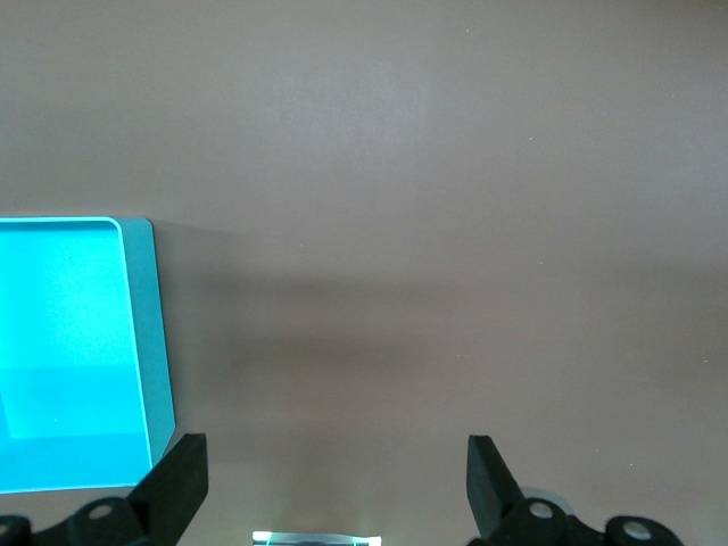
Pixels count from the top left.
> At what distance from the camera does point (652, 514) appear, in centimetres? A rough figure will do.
about 71 centimetres
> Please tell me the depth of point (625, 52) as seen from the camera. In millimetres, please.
about 550 millimetres
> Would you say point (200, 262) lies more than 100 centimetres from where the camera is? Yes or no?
no
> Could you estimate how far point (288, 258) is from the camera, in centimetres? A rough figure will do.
about 58 centimetres
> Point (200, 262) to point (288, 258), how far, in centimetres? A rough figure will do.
about 11 centimetres
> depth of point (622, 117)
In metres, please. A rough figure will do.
about 0.57 metres
